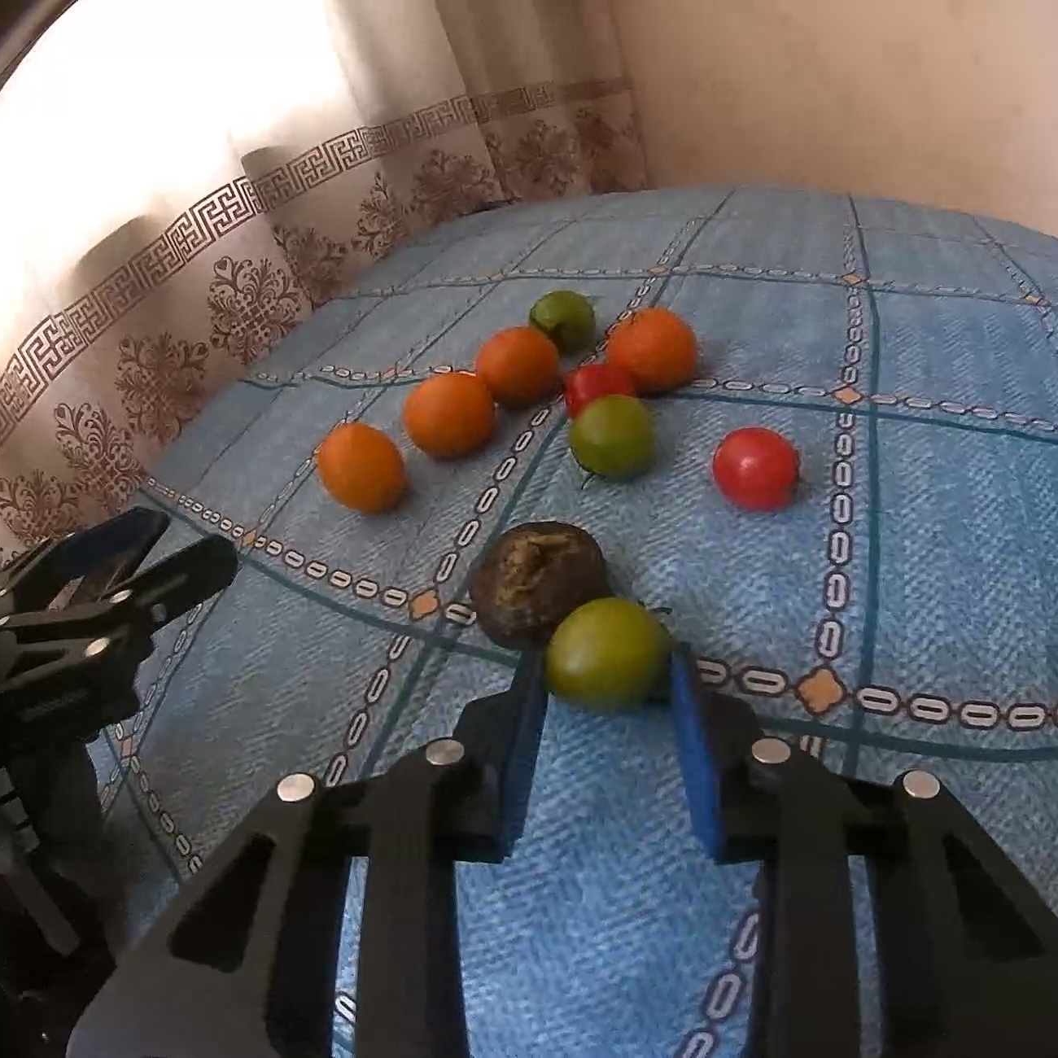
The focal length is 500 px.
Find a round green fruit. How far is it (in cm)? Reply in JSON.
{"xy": [606, 659], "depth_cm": 11.4}
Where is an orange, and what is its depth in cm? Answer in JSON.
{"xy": [516, 365], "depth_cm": 21.0}
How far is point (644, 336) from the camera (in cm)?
19.5
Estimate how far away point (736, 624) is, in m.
0.136
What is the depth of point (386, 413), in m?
0.244
